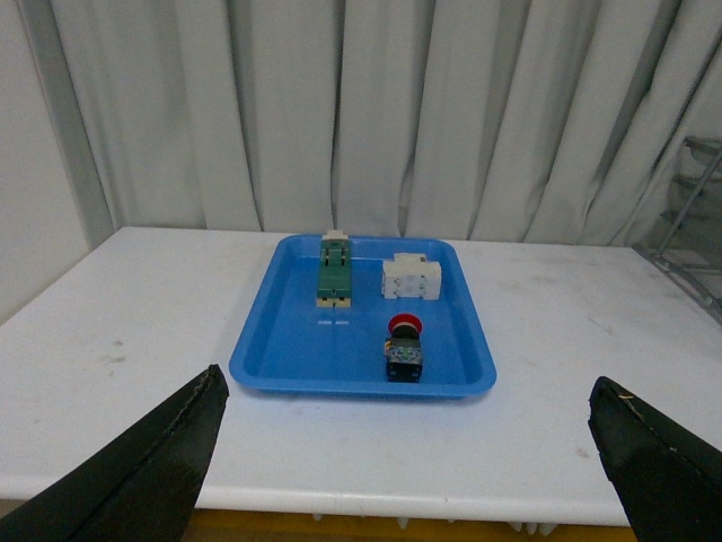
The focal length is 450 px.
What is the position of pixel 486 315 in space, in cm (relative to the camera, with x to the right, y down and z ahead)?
(16.4, 4.9, 58.4)

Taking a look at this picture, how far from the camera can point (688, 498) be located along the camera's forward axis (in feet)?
0.24

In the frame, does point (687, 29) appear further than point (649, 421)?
Yes

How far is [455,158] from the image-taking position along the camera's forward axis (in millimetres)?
666

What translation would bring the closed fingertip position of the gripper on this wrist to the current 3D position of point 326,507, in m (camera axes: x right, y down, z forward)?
(-0.036, 0.164, 0.259)

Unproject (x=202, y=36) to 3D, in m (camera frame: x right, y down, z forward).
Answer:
(-0.203, -0.310, 0.575)

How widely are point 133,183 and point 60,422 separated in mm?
412

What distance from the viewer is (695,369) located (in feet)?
1.65

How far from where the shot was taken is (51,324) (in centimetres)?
53.7

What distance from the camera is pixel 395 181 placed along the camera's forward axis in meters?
0.69

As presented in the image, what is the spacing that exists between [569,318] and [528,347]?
94 millimetres

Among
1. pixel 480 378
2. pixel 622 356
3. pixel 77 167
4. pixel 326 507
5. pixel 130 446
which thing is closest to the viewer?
pixel 130 446

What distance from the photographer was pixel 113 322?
0.55 meters

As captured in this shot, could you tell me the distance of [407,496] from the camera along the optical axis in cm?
36.3

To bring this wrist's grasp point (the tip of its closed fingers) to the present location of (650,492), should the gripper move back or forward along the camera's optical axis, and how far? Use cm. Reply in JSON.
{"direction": "back", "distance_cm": 2.0}

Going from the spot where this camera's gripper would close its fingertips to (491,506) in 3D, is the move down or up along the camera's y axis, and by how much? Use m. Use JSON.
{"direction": "down", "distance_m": 0.162}

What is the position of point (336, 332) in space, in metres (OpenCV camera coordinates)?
(-0.028, 0.066, 0.543)

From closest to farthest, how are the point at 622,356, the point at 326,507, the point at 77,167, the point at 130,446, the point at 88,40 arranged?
the point at 130,446
the point at 326,507
the point at 622,356
the point at 88,40
the point at 77,167

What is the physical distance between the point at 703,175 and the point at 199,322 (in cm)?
70.8

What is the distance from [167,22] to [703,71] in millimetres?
713

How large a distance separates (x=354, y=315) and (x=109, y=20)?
0.49 m

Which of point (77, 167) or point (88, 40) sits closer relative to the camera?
point (88, 40)

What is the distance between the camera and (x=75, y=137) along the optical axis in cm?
64.3

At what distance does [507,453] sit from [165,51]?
63.3 cm

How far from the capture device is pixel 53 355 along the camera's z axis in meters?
0.49

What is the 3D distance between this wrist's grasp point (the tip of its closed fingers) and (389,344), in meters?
0.38

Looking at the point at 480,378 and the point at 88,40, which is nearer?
the point at 480,378
